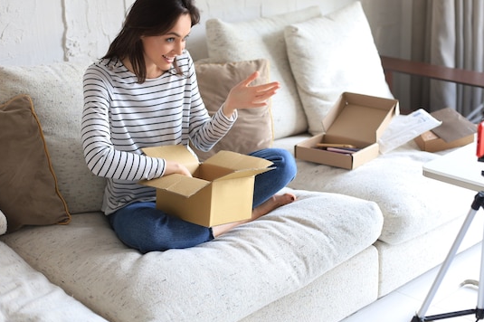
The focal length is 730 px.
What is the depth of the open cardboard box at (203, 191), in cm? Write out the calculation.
Opposite edges: (142, 150), (276, 168)
Real span ≈ 37.7 cm
Span in the image = √((276 − 142)² + (168 − 150)²) = 135 px
Depth = focal length × real span ÷ span in the image = 730 × 37.7 ÷ 135 = 203.9 cm
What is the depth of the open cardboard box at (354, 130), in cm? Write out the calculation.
Opposite edges: (295, 158), (397, 100)
Real span ≈ 43.9 cm
Span in the image = √((397 − 295)² + (158 − 100)²) = 117 px
Depth = focal length × real span ÷ span in the image = 730 × 43.9 ÷ 117 = 273.9 cm
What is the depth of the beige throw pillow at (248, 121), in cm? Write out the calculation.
Opposite edges: (237, 61), (237, 152)
Real span ≈ 33.3 cm
Span in the image = 152 − 61 = 91 px
Depth = focal length × real span ÷ span in the image = 730 × 33.3 ÷ 91 = 267.1 cm
